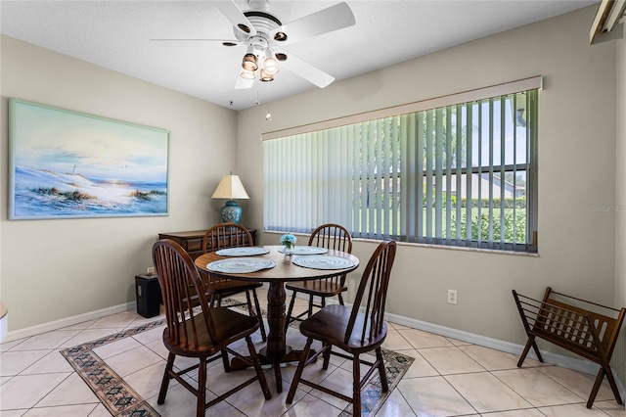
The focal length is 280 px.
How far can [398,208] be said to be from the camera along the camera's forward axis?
9.19 feet

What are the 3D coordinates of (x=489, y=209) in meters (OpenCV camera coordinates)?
(1.48, 0.01, 2.33)

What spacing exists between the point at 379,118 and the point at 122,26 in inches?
91.6

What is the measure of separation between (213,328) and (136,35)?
2430 millimetres

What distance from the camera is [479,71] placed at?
233 cm

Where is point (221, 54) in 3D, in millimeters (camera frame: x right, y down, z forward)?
(-844, -1422, 2572)

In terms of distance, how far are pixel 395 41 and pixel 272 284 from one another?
2220mm

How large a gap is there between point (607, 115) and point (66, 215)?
14.5 feet

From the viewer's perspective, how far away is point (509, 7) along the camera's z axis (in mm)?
1968

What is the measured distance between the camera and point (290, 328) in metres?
2.61

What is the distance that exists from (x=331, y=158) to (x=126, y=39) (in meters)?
2.18

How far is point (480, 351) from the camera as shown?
2205 millimetres

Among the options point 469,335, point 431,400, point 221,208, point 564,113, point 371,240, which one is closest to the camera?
point 431,400

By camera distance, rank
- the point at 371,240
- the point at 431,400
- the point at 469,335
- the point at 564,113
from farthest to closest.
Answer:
1. the point at 371,240
2. the point at 469,335
3. the point at 564,113
4. the point at 431,400

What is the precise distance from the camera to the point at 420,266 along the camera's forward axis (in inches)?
103

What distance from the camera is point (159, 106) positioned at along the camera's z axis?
131 inches

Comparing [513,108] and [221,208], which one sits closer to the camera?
[513,108]

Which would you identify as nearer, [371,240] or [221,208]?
[371,240]

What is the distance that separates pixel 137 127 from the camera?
3.11 metres

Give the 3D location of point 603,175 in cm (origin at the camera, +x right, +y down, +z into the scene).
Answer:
(197, -22, 189)

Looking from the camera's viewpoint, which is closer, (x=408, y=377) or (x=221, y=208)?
(x=408, y=377)

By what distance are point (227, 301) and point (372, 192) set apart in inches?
84.5

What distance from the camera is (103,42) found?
241cm
